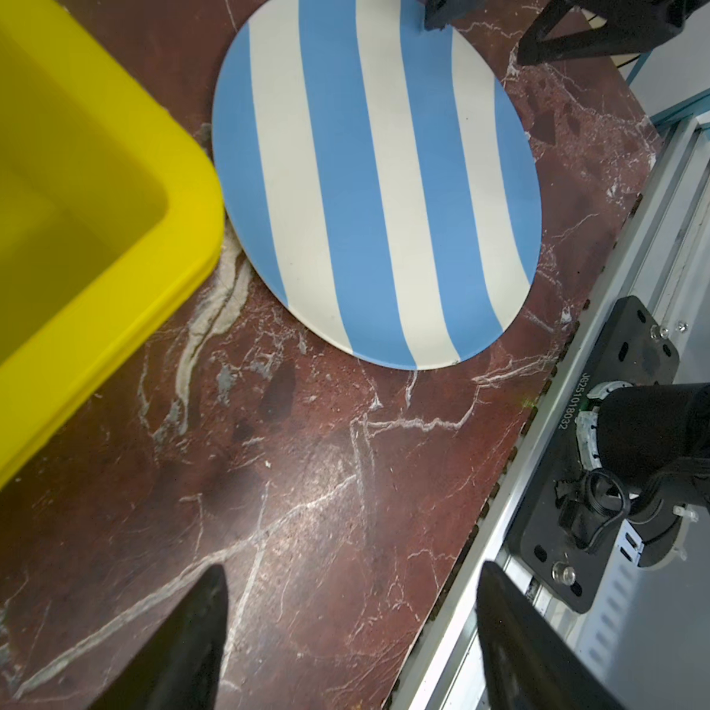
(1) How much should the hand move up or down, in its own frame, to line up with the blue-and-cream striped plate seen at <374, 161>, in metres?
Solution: 0.078 up
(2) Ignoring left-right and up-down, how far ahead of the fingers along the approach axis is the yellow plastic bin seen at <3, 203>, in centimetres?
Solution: 9.6
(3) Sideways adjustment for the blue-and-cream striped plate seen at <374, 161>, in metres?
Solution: 0.015 to the right
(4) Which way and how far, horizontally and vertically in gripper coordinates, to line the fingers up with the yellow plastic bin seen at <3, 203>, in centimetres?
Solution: 12.8 to the left, 6.8 up
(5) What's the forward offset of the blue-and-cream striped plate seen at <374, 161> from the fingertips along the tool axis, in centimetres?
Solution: 18.1
